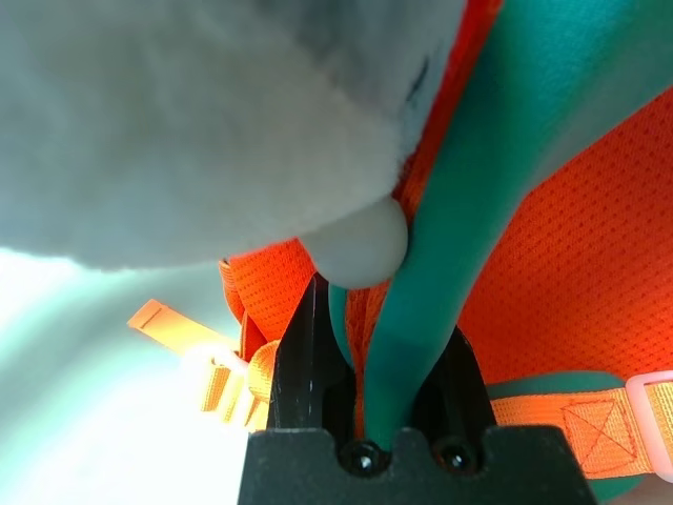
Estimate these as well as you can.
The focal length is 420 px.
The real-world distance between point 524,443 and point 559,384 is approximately 3 in.
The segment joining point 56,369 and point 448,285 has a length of 12 in.
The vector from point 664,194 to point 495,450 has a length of 3 in.
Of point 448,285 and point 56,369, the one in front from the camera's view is point 448,285.
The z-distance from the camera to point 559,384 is 5 in.
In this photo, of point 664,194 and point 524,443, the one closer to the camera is point 524,443.
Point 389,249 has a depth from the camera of 3 in.
